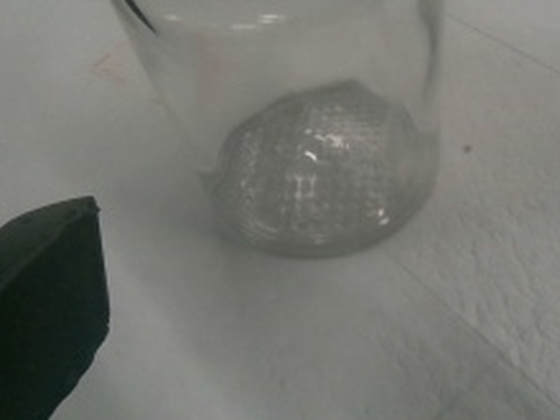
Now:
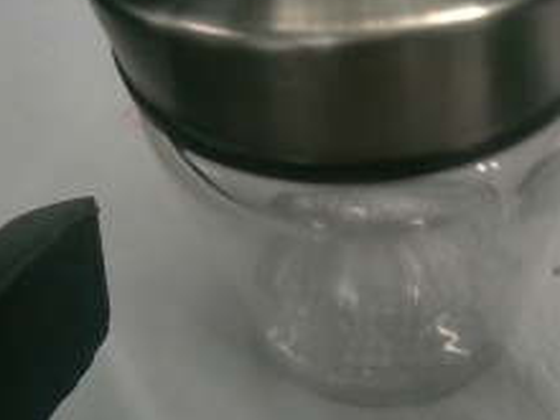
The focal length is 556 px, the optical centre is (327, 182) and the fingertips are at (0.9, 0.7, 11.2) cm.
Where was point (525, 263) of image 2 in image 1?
[439, 142]
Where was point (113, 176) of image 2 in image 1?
[92, 115]
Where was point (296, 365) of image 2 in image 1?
[253, 235]
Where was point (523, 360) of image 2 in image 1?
[438, 214]
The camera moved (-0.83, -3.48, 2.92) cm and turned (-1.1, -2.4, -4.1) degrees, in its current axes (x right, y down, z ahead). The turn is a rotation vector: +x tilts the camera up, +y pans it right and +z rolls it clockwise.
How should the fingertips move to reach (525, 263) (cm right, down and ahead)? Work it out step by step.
Match in image 1: (439, 142)
Lens distortion: small
With the camera's turn undone = (439, 142) rotated by (1.1, 2.4, 4.1) degrees = (467, 140)
Shift in y = 140 - 263 = -123 px
Pixels from centre = 140 - 182 = -42 px
Depth = (focal length · move down - pixels from centre · move ahead) / shift = (556 · (-3.48) - (-42) · 2.92) / (-123) = (-1934.88 - (-122.64)) / (-123) = -1812.24 / (-123) = 14.7 cm
Right of the camera = (x - centre x) · depth / focal length = (525 - 327) · 14.7 / 556 = 5.2 cm
Down from the camera = (y - centre y) · depth / focal length = (263 - 182) · 14.7 / 556 = 2.1 cm
From the fingertips = (right, down, depth) - fingertips = (5.2, 2.1, 14.7) - (0.9, 0.7, 11.2) = (4.3, 1.4, 3.5) cm
Between the fingers? no
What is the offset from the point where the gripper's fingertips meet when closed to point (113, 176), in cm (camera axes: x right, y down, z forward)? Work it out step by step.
Match in image 1: (92, 115)
Lens distortion: small
With the camera's turn undone = (92, 115) rotated by (1.1, 2.4, 4.1) degrees = (124, 90)
Shift in y = 90 - 176 = -86 px
Pixels from centre = 90 - 182 = -92 px
Depth = (focal length · move down - pixels from centre · move ahead) / shift = (556 · (-3.48) - (-92) · 2.92) / (-86) = (-1934.88 - (-268.64)) / (-86) = -1666.24 / (-86) = 19.4 cm
Right of the camera = (x - centre x) · depth / focal length = (113 - 327) · 19.4 / 556 = -7.5 cm
Down from the camera = (y - centre y) · depth / focal length = (176 - 182) · 19.4 / 556 = -0.2 cm
From the fingertips = (right, down, depth) - fingertips = (-7.5, -0.2, 19.4) - (0.9, 0.7, 11.2) = (-8.4, -0.9, 8.2) cm
Between the fingers? no
